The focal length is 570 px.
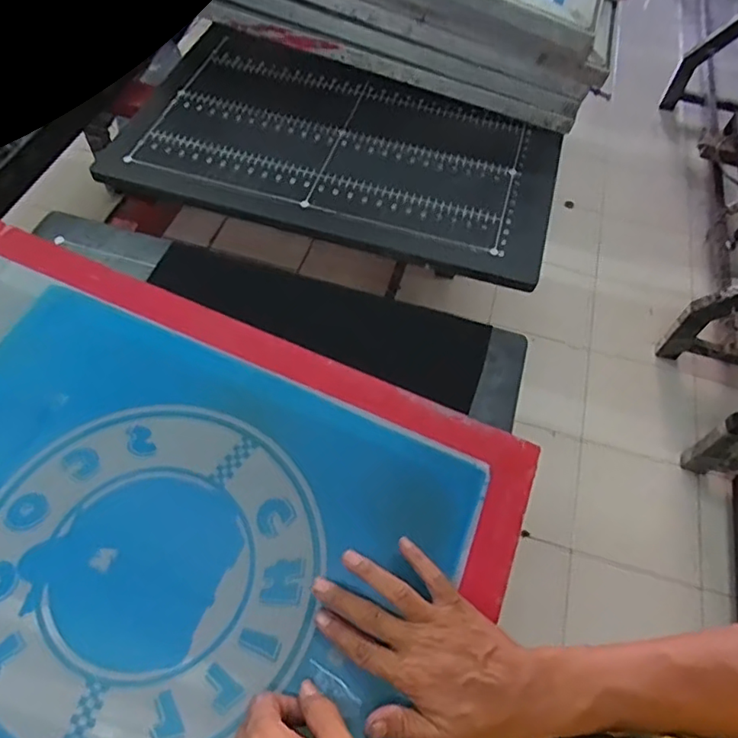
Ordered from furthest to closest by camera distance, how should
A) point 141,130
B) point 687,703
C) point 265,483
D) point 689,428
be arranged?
1. point 689,428
2. point 141,130
3. point 265,483
4. point 687,703

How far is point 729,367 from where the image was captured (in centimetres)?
166.4

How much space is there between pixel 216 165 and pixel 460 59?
14.81 inches

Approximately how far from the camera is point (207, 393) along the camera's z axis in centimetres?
52.8

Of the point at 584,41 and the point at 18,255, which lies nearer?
the point at 18,255

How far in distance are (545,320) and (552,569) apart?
719 millimetres

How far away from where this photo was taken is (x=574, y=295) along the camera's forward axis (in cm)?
185.0

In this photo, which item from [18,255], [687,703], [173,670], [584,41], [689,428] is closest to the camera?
[687,703]

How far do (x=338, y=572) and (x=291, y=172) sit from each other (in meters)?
0.549

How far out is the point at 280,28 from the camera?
34.09 inches

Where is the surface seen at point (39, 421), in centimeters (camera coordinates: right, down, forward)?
(-28.6, 4.5, 49.5)

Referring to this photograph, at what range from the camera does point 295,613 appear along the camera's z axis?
0.444 metres

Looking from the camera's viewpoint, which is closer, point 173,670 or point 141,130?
point 173,670

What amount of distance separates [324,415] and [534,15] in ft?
1.921

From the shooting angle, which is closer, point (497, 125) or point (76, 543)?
point (76, 543)

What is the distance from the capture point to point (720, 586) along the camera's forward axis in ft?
4.622

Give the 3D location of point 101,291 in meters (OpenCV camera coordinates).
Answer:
(-0.264, -0.076, 0.562)

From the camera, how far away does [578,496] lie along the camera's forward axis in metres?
1.503

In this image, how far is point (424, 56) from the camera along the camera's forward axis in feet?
2.713

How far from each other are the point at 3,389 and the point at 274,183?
43.4cm

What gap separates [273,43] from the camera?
2.967 feet

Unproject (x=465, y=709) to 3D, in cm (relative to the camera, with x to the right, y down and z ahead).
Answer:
(6.6, 23.2, 38.8)

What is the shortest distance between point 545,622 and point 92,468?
121.6cm
